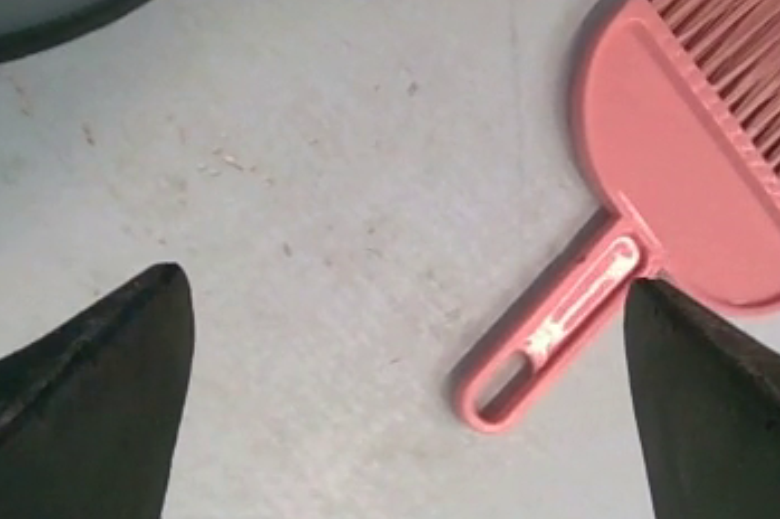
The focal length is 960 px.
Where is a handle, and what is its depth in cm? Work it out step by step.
Location: (541, 336)
Opposite edges: (466, 419), (638, 231)
Size in pixels = sqrt((638 - 466)**2 + (419 - 231)**2) = 255 px
Real size ~ 8.1 cm
Distance = focal length * real size / size in pixels = 960 * 8.1 / 255 = 30.5 cm
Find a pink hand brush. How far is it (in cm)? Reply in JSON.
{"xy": [745, 126], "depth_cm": 32.5}
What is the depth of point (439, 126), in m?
0.291
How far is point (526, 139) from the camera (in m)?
0.301
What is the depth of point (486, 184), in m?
0.296
